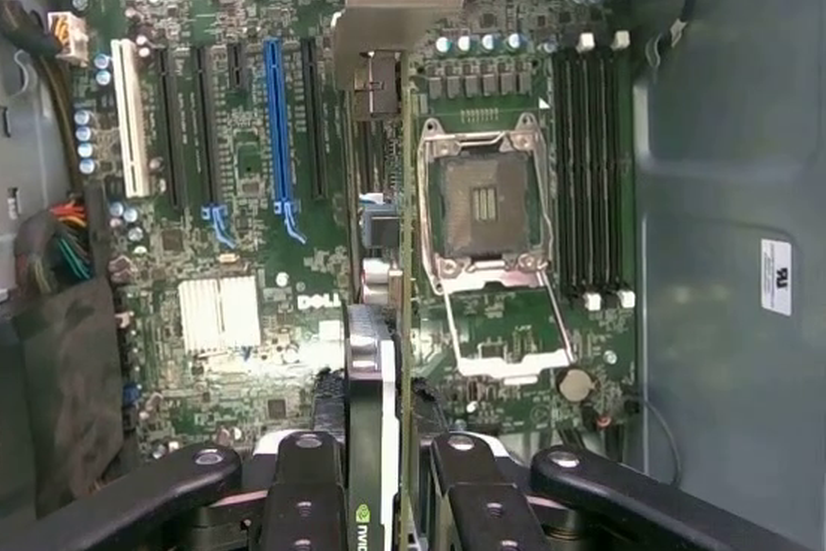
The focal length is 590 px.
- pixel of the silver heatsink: (220,313)
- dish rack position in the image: not in view
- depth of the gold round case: not in view
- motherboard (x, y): (244,226)
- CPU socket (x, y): (482,202)
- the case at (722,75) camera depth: 10.5 inches
